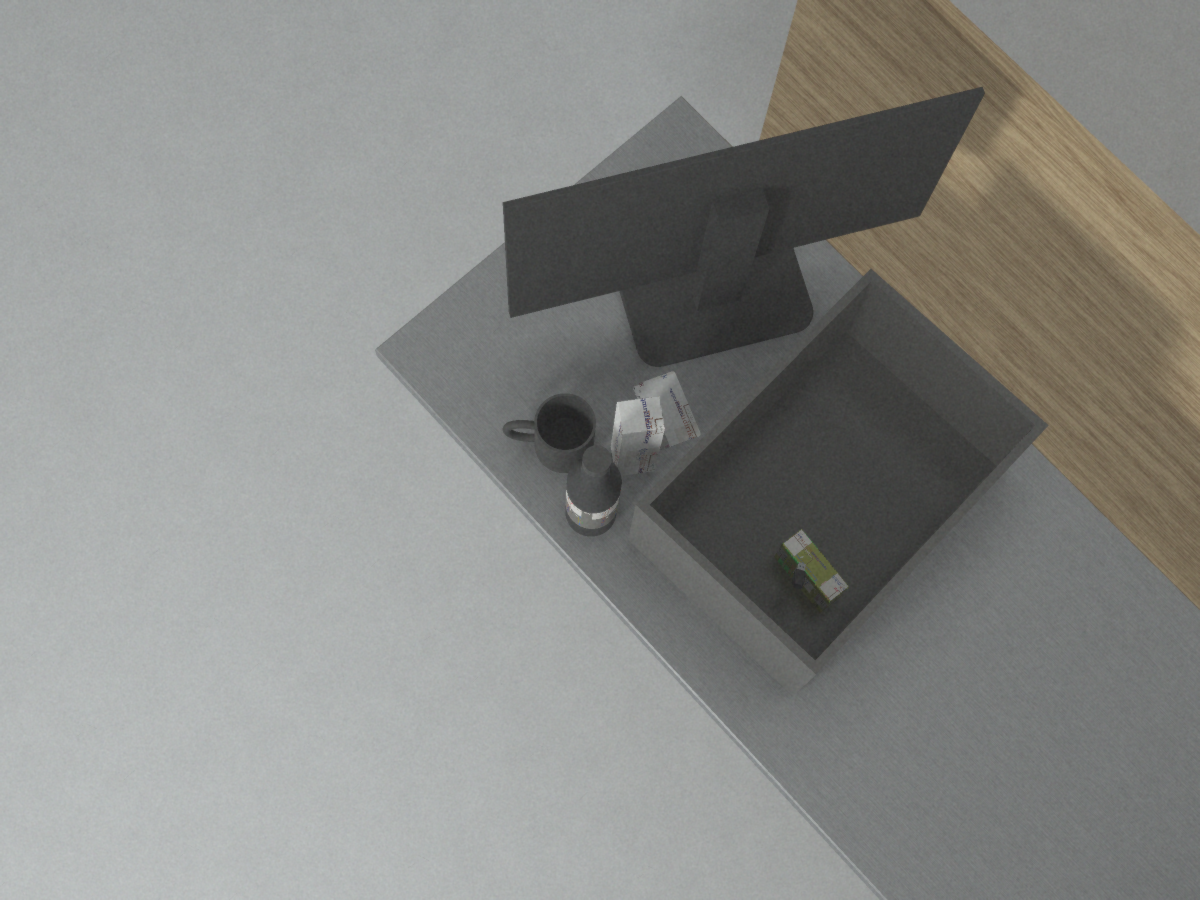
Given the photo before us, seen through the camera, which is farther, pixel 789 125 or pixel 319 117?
pixel 319 117

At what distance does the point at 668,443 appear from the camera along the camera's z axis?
79.04 inches

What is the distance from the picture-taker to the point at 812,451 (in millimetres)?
2008

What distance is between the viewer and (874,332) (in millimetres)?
1989

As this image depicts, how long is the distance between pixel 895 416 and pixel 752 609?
370 mm

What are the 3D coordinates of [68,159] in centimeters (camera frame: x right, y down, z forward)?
(-85.8, -46.9, 274.4)

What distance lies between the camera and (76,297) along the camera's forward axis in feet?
8.797

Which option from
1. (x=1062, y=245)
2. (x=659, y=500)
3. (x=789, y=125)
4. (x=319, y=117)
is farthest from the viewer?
(x=319, y=117)

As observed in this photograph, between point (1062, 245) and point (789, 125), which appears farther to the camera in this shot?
point (789, 125)

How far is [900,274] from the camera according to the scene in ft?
8.337

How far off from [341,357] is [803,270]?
88.8 centimetres

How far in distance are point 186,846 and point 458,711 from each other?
43.5 centimetres

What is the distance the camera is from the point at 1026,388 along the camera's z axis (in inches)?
97.30

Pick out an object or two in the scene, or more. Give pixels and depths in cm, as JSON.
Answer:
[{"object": "card", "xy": [672, 408], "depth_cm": 201.9}, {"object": "monitor", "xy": [725, 220], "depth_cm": 178.6}]

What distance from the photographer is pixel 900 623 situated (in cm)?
195.9

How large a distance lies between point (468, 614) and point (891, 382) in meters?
0.830

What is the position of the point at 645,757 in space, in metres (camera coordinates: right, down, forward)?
(0.067, 0.455, 2.516)

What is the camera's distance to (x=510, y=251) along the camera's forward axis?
69.95 inches
